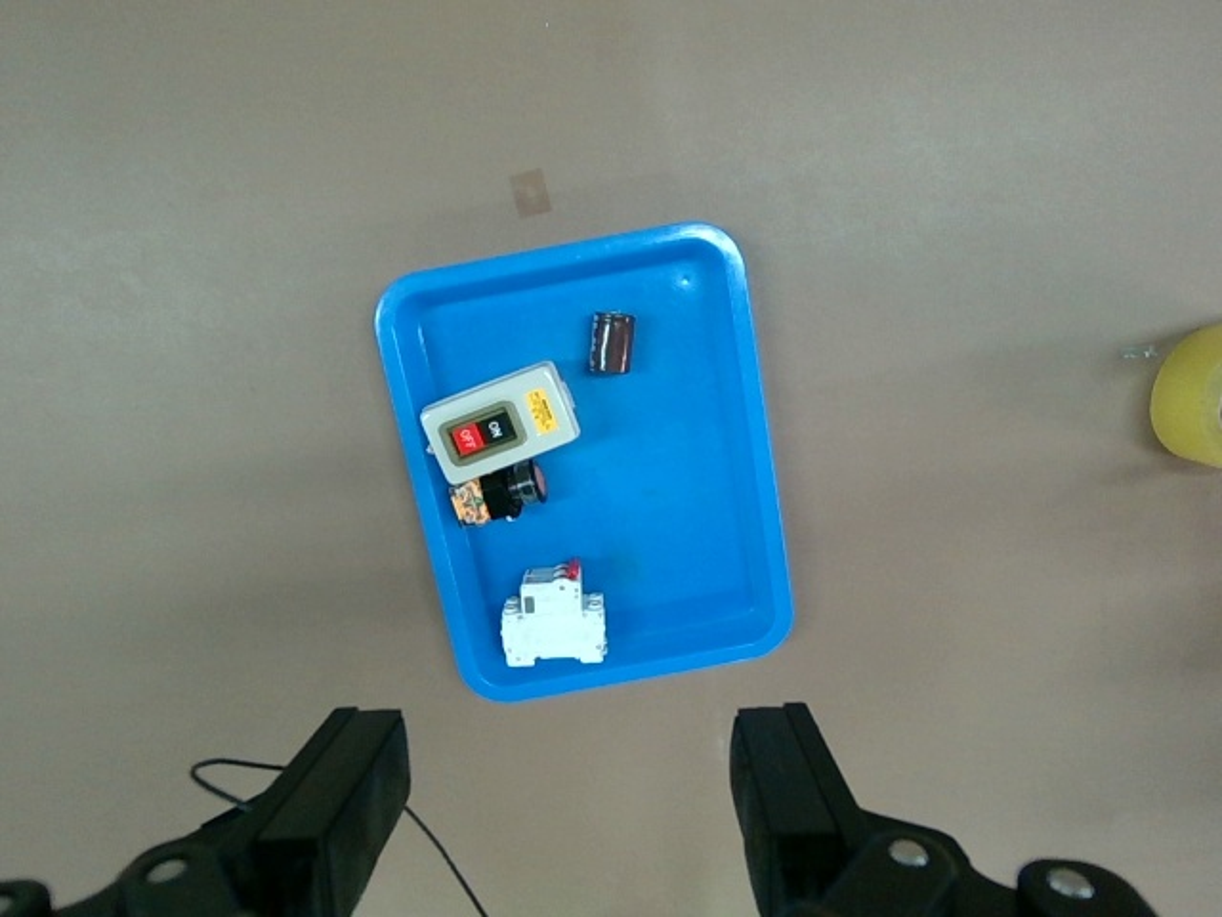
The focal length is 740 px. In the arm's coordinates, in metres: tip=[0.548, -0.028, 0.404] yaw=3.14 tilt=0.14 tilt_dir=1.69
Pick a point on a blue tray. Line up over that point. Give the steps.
Blue tray: pixel (663, 505)
Where the gripper would land: (593, 428)
Gap right in the image ≈ 0.052 m
Gap up in the image ≈ -0.062 m
Image right, in the arm's axes = (cos(yaw), sin(yaw)) = (cos(3.14), sin(3.14)) = (-1.000, 0.002)
Image up, in the arm's axes = (-sin(yaw), cos(yaw)) = (-0.002, -1.000)
Move = gap right · image right + gap up · image up = 0.052 · (-1.000, 0.002) + (-0.062) · (-0.002, -1.000) = (-0.052, 0.062) m
New position = tip + move = (0.548, -0.028) + (-0.052, 0.062) = (0.496, 0.034) m
Distance to move = √((-0.052)² + 0.062²) = 0.081 m
Lined up before moving (within 0.02 m)? 0.081 ≥ 0.02, so no
